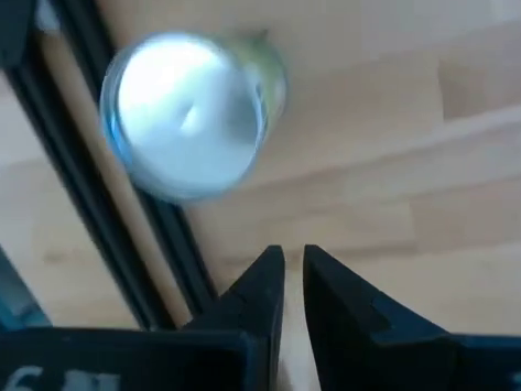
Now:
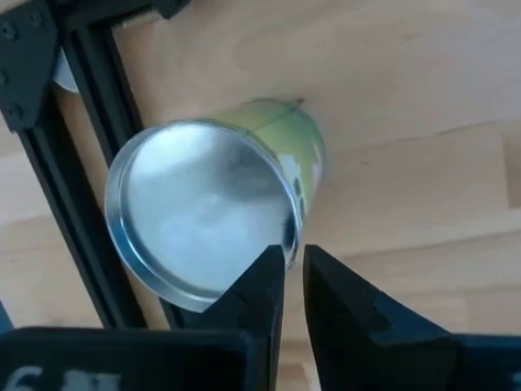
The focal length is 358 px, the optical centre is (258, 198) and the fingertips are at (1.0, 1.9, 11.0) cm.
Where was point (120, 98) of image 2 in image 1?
[101, 33]
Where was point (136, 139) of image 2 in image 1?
[121, 54]
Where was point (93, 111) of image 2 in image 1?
[75, 48]
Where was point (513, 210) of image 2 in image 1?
[448, 122]
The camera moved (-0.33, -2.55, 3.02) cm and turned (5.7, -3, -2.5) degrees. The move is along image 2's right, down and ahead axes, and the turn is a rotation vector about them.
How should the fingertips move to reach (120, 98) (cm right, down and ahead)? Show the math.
In image 1: (101, 33)
Lens distortion: small
With the camera's turn undone = (101, 33) rotated by (-5.7, 3, 2.5) degrees = (135, 71)
Shift in y = 71 − 98 = -27 px
Pixels from centre = 71 − 198 = -127 px
Depth = (focal length × move down − pixels from centre × move ahead) ÷ shift = (358 × (-2.55) − (-127) × 3.02) ÷ (-27) = (-912.9 − (-383.54)) ÷ (-27) = -529.36 ÷ (-27) = 19.6 cm
Right of the camera = (x − centre x) × depth ÷ focal length = (120 − 258) × 19.6 ÷ 358 = -7.6 cm
Down from the camera = (y − centre y) × depth ÷ focal length = (98 − 198) × 19.6 ÷ 358 = -5.5 cm
Offset = (right, down, depth) − fingertips = (-7.6, -5.5, 19.6) − (1.0, 1.9, 11.0) = (-8.6, -7.4, 8.6) cm
Would closing now pinch that exact spot? no
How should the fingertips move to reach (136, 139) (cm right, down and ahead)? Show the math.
In image 1: (121, 54)
Lens distortion: small
With the camera's turn undone = (121, 54) rotated by (-5.7, 3, 2.5) degrees = (152, 91)
Shift in y = 91 − 139 = -48 px
Pixels from centre = 91 − 198 = -107 px
Depth = (focal length × move down − pixels from centre × move ahead) ÷ shift = (358 × (-2.55) − (-107) × 3.02) ÷ (-48) = (-912.9 − (-323.14)) ÷ (-48) = -589.76 ÷ (-48) = 12.3 cm
Right of the camera = (x − centre x) × depth ÷ focal length = (136 − 258) × 12.3 ÷ 358 = -4.2 cm
Down from the camera = (y − centre y) × depth ÷ focal length = (139 − 198) × 12.3 ÷ 358 = -2.0 cm
Offset = (right, down, depth) − fingertips = (-4.2, -2.0, 12.3) − (1.0, 1.9, 11.0) = (-5.2, -3.9, 1.3) cm
Would closing now pinch that exact spot? no
